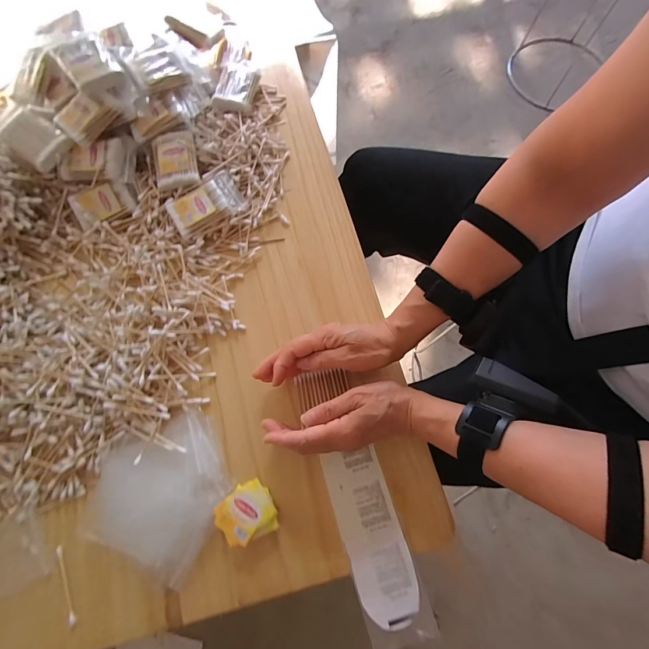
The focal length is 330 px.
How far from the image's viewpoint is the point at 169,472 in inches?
13.80

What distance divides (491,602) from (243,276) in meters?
0.890

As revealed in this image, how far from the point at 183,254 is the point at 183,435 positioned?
21.6cm

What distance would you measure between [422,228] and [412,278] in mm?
376

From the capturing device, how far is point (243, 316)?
41.1cm

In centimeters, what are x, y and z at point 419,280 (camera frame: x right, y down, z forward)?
(9.7, -4.5, 34.1)

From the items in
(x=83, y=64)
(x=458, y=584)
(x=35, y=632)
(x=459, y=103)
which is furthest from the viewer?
(x=459, y=103)

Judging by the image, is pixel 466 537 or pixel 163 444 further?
pixel 466 537

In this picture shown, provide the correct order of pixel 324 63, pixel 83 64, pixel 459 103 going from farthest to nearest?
1. pixel 459 103
2. pixel 324 63
3. pixel 83 64

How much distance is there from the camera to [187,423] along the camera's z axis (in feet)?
1.201

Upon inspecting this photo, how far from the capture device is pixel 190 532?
13.32 inches

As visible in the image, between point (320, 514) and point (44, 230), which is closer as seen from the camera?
point (320, 514)

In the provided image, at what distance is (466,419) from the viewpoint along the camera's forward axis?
0.286m

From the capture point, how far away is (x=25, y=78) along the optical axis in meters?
0.418

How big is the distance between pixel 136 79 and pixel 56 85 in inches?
4.11

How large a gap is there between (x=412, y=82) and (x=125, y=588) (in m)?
1.416

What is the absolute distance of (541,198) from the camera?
263 mm

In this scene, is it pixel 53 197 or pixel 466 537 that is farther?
pixel 466 537

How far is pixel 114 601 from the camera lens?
1.084ft

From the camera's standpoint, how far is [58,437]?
354 mm

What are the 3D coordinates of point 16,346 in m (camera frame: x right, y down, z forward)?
(-0.337, 0.024, 0.365)

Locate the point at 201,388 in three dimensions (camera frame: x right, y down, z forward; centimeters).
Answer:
(-14.3, 7.5, 39.0)

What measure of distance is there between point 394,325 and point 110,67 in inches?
18.08
